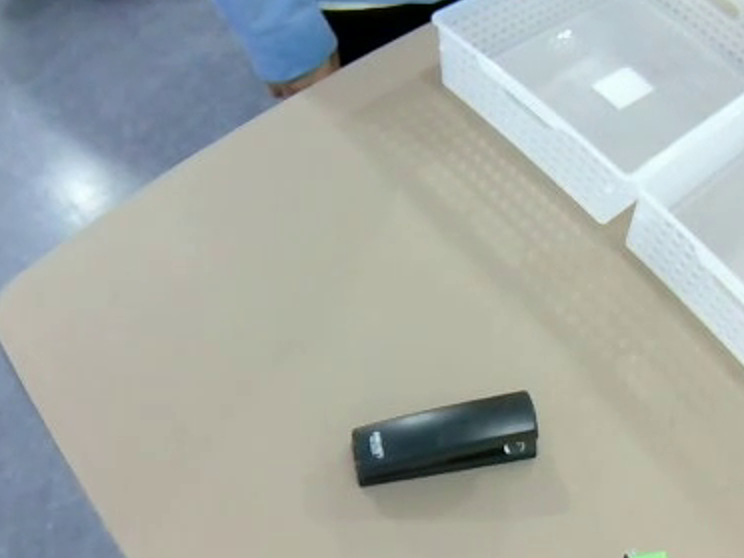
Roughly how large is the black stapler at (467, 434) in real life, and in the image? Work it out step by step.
Real span ~ 11.4 cm
Opposite edges: (352, 455), (537, 423)
Apparent span = sqrt((537 - 352)**2 + (455 - 423)**2) = 188 px
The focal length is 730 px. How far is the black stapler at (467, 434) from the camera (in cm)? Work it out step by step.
Distance from the camera = focal length * real span / apparent span = 730 * 11.4 / 188 = 44.3 cm
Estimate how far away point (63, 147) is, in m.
1.782
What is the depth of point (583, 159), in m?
0.496
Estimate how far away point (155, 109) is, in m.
1.816
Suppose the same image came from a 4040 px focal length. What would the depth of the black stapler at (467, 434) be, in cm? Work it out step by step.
Distance from the camera = focal length * real span / apparent span = 4040 * 11.4 / 188 = 245.0 cm
